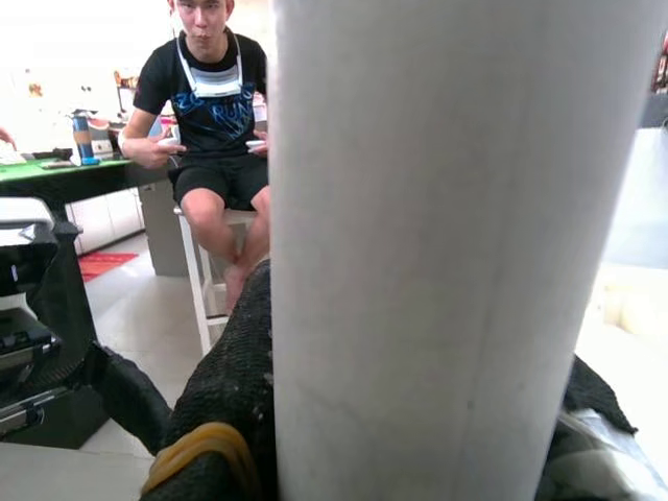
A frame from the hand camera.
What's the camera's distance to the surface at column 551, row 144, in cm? The depth is 4.3 cm.
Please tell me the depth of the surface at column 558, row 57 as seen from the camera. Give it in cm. 4.0 cm from the camera.
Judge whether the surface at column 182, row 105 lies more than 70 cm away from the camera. yes
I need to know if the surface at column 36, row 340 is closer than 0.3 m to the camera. yes
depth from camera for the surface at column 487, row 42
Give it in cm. About 4.0 cm.
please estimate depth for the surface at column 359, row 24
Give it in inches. It's roughly 1.7 in from the lens.
